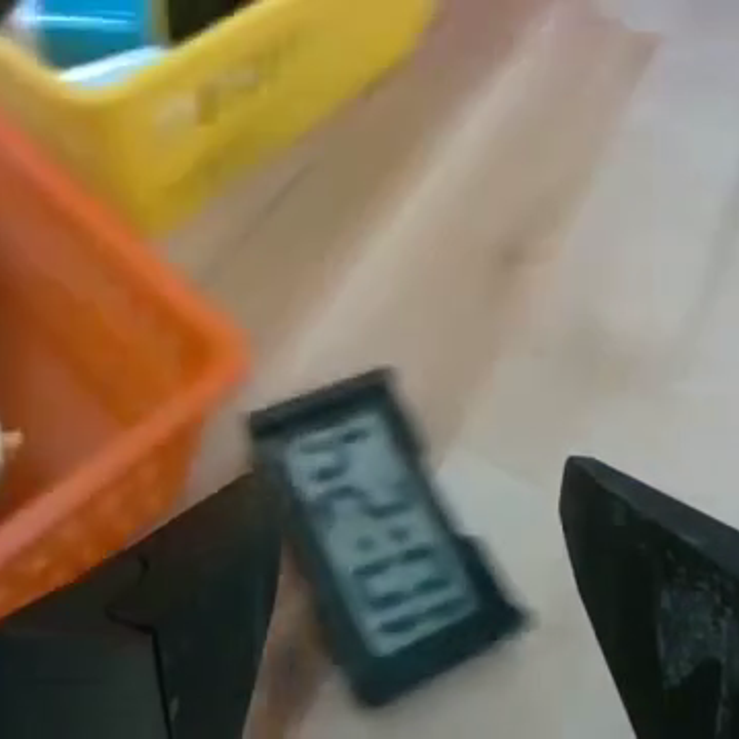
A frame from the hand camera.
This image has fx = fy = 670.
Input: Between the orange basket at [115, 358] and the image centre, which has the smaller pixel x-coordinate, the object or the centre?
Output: the object
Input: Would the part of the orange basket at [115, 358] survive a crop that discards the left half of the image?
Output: no
